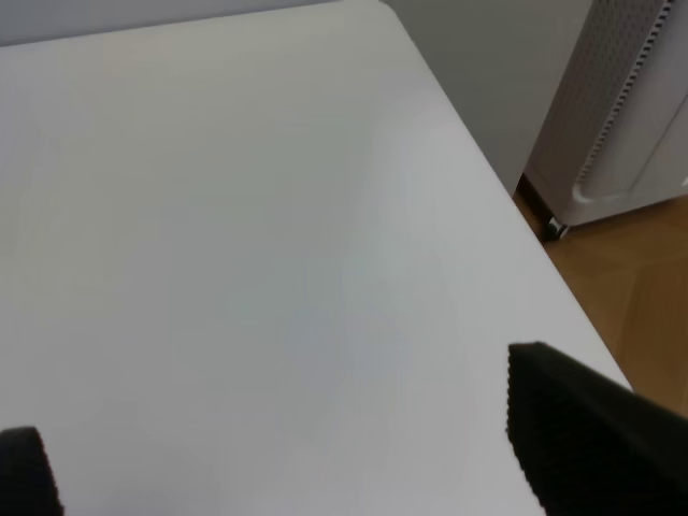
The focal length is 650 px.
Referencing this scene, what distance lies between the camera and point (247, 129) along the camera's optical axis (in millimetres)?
470

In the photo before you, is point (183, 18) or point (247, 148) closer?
point (247, 148)

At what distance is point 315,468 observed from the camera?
31.3cm

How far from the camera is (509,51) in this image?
0.760m

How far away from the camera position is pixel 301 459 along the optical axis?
0.315m

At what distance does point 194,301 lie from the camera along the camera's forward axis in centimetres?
37.1

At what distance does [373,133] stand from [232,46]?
153 mm

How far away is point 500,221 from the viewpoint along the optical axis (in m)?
0.422

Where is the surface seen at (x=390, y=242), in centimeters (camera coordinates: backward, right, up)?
(-40.6, 3.2, 1.3)

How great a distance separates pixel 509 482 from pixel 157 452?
16.9 centimetres

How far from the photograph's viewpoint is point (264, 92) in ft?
1.636

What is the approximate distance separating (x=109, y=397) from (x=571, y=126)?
3.604ft

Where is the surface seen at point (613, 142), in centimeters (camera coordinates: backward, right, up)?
(-114.9, 48.0, 21.1)

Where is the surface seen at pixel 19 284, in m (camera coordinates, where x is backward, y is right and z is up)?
(-0.374, -0.183, -0.013)

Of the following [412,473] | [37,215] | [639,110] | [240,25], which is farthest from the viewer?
[639,110]

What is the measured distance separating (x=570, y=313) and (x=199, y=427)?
0.713 feet

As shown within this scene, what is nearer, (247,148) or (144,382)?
(144,382)

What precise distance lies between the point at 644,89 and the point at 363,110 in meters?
0.752

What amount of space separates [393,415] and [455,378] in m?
0.040

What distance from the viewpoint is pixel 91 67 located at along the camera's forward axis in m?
0.508

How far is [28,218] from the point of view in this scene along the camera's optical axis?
1.331ft

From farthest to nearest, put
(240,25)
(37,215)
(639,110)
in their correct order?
(639,110) > (240,25) > (37,215)
